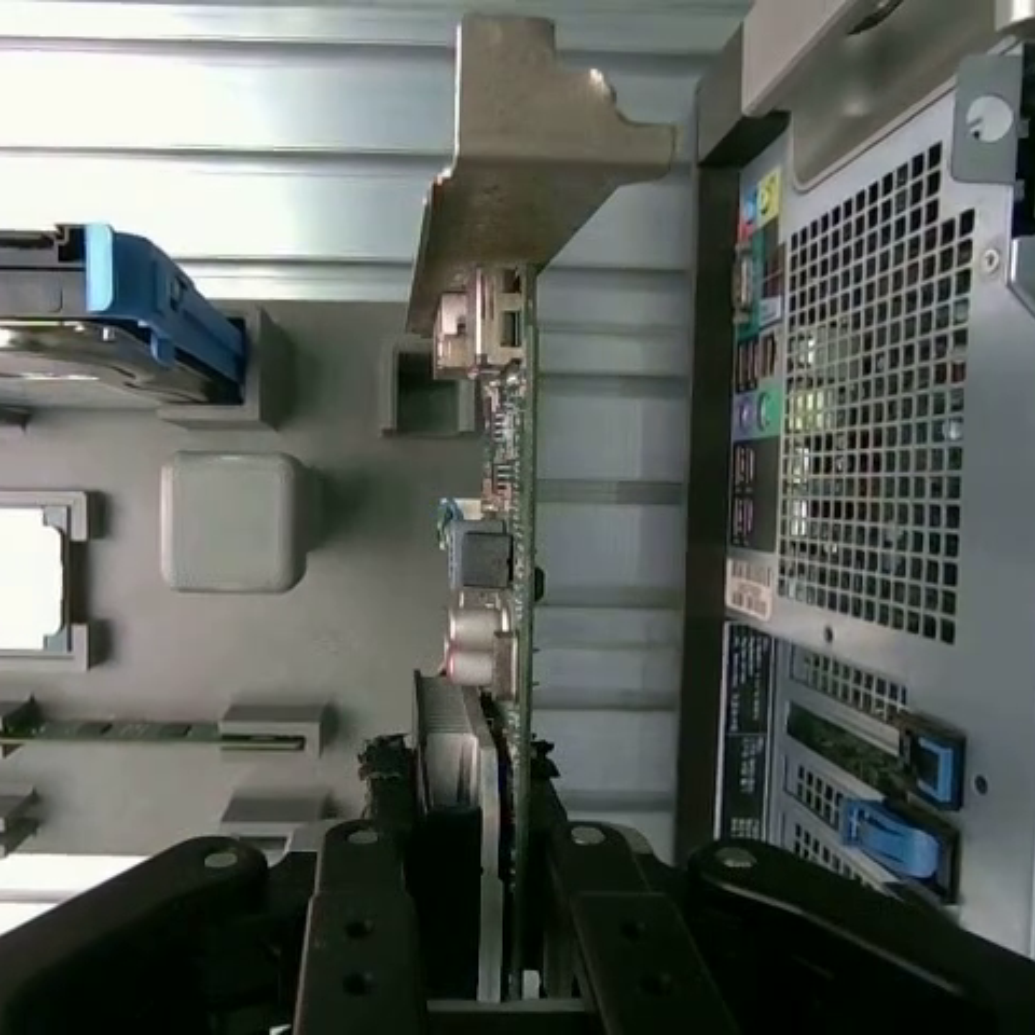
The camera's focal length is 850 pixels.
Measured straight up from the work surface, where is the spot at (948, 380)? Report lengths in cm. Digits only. 13.3
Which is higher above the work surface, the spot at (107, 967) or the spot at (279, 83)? spot at (107, 967)
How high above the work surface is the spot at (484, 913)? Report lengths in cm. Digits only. 20.0
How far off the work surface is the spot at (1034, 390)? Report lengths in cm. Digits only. 15.9
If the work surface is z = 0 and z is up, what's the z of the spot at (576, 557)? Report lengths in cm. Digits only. 0.0
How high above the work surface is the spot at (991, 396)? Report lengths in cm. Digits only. 14.7
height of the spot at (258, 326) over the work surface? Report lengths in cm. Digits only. 4.4
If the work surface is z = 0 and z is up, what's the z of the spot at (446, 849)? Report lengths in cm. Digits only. 19.8
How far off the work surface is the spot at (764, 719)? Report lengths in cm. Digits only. 1.5
